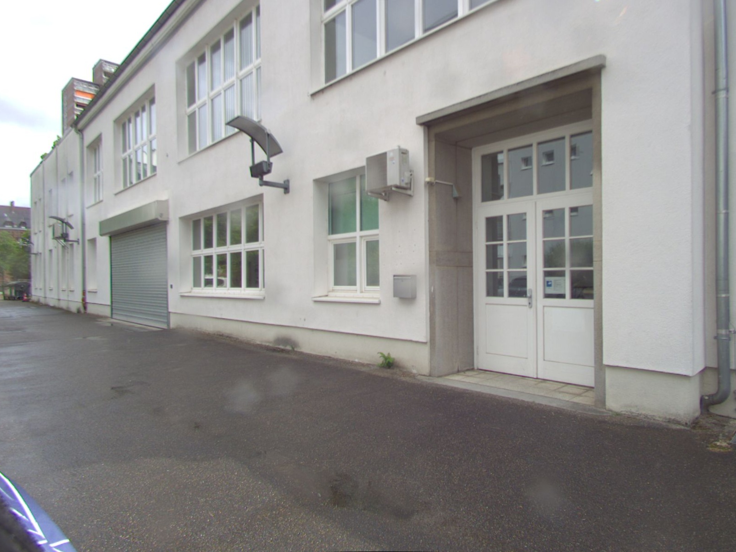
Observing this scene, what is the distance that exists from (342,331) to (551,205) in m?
3.85

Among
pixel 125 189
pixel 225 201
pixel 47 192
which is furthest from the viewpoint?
pixel 47 192

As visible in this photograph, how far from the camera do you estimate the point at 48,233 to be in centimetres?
2859

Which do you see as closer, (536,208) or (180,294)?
(536,208)

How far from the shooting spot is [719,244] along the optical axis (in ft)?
14.2

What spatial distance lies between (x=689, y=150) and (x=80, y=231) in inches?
953

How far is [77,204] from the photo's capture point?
22.4m

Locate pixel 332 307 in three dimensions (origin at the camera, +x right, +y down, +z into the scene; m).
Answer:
(-0.61, 0.53, 7.92)

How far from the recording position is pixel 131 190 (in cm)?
1641

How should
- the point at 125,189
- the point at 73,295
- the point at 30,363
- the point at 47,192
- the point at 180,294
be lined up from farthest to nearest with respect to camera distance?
the point at 47,192 → the point at 73,295 → the point at 125,189 → the point at 180,294 → the point at 30,363

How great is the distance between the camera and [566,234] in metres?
5.69

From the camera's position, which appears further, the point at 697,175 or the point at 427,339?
the point at 427,339

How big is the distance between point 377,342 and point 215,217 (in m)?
7.02

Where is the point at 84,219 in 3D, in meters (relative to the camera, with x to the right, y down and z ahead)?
(-13.13, -2.53, 21.81)

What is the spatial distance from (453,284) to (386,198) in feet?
5.34

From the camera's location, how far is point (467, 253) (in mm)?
6610

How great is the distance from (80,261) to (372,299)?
19740 millimetres

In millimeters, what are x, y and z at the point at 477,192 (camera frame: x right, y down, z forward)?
(1617, -1191, 6711)

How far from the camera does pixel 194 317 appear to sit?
12470 millimetres

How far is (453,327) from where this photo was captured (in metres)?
6.39

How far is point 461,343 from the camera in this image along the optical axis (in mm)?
6503

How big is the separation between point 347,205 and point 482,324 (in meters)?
3.47

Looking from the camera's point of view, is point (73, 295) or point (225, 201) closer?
point (225, 201)
